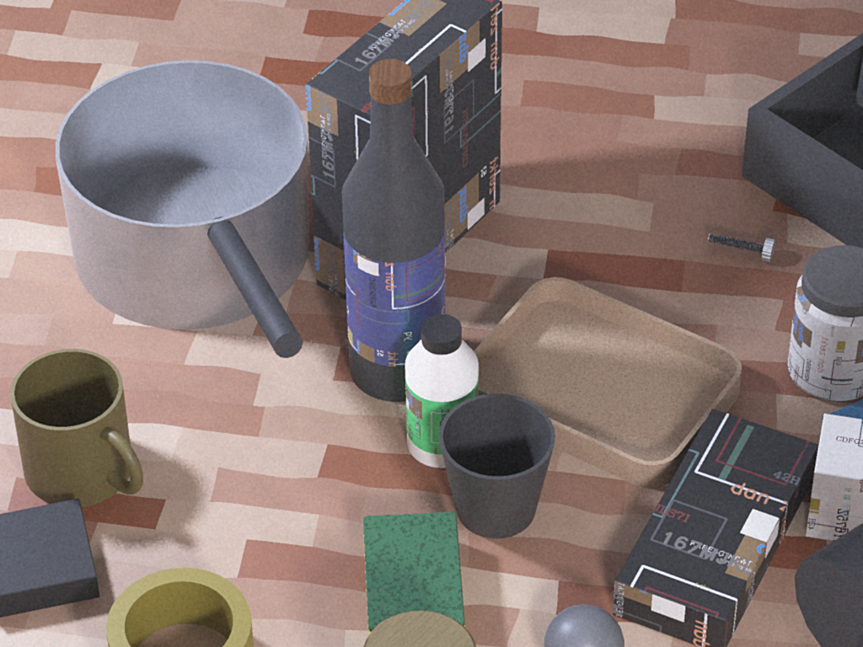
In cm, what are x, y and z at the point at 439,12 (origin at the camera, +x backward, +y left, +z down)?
(-211.2, -0.6, -24.2)

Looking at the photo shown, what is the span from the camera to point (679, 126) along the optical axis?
7.672 feet

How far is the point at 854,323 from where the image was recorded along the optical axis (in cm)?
204.3

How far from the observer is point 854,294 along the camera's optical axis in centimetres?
203.9

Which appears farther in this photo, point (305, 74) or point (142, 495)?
point (305, 74)

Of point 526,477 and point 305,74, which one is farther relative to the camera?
point 305,74

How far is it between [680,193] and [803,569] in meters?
0.701

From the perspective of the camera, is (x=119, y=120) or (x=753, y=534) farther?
(x=119, y=120)

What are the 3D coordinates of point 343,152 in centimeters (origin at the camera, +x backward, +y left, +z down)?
(-207.5, 6.7, -13.1)

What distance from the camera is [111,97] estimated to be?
2.220m

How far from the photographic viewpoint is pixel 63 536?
1.986 meters

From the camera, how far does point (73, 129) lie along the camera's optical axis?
86.32 inches

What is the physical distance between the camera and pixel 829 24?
243.4cm

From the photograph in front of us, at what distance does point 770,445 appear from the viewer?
202.3 cm

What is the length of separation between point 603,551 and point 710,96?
528 mm

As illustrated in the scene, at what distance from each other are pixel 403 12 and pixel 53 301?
37.0 cm

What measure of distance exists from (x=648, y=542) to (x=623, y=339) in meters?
0.245
